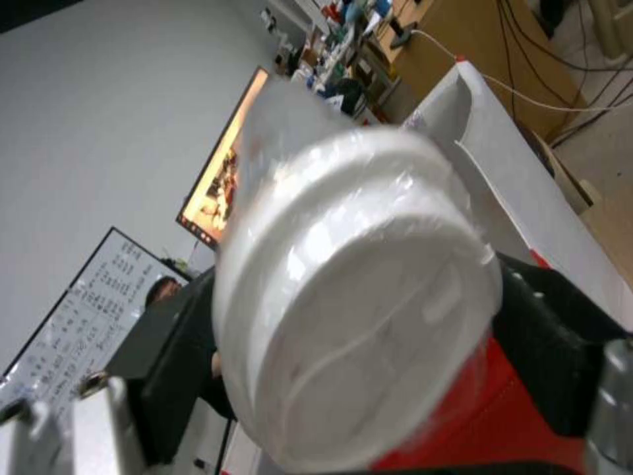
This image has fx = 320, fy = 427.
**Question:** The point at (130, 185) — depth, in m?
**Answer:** About 2.854 meters.

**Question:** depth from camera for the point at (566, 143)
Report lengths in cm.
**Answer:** About 143.2 centimeters.

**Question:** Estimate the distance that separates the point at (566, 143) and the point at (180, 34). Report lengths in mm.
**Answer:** About 4304 millimeters.

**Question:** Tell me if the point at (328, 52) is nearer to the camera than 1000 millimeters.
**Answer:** No.

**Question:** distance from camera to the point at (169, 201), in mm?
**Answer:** About 3034 millimeters.

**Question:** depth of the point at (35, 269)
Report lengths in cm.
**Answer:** About 217.5 centimeters.

